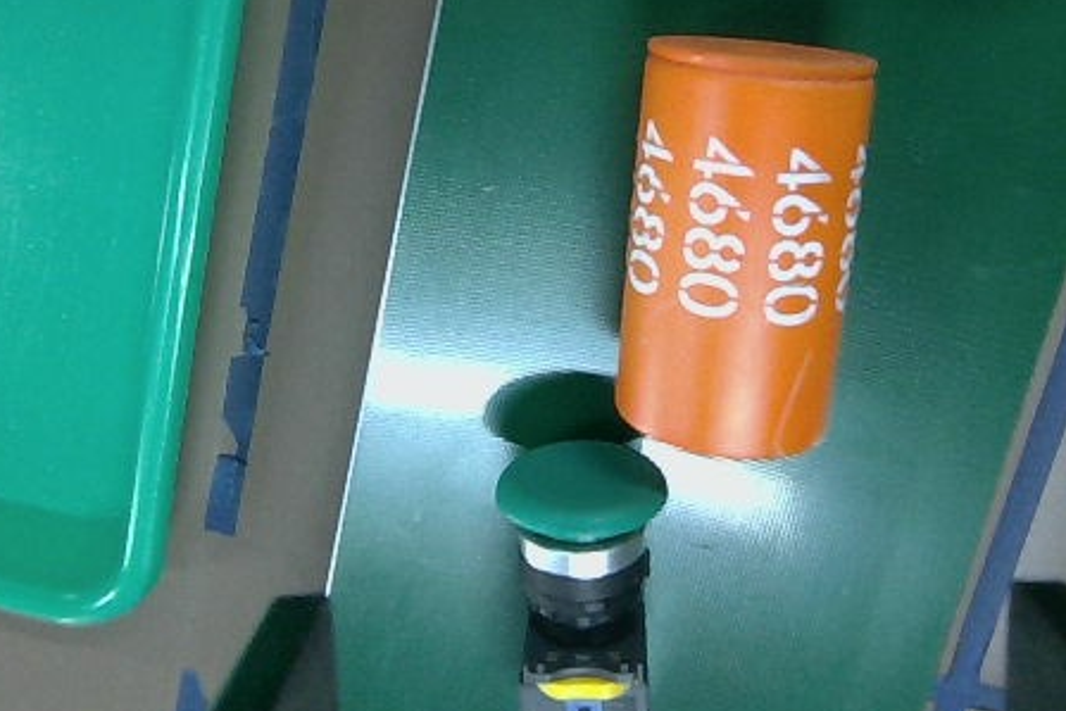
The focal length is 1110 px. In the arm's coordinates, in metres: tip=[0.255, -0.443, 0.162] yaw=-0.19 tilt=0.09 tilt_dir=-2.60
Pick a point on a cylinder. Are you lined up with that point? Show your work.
Cylinder: pixel (743, 250)
Spot straight below the gripper: (660, 448)
Offset right in the image ≈ 0.016 m
Offset up in the image ≈ 0.041 m
Image right, in the arm's axes = (cos(yaw), sin(yaw)) = (cos(-0.19), sin(-0.19)) = (0.982, -0.189)
Image up, in the arm's axes = (-sin(yaw), cos(yaw)) = (0.189, 0.982)
Move = offset right × image right + offset up × image up = 0.016 × (0.982, -0.189) + 0.041 × (0.189, 0.982) = (0.023, 0.037) m
Goal = tip + move = (0.255, -0.443) + (0.023, 0.037) = (0.278, -0.406) m
Length of the move = √(0.023² + 0.037²) = 0.044 m
Lined up (within 0.02 m)? 0.044 ≥ 0.02, so no
